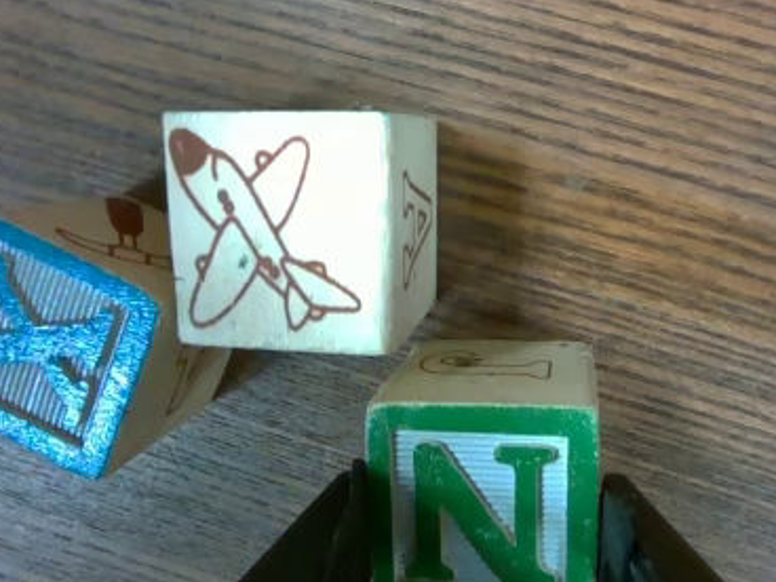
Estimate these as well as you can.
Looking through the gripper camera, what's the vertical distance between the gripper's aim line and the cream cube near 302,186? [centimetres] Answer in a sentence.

I'd say 4.4 centimetres up.

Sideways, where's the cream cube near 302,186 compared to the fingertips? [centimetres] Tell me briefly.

Roughly 2.2 centimetres left.

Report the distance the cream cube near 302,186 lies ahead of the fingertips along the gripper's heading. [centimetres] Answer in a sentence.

It's 0.7 centimetres.

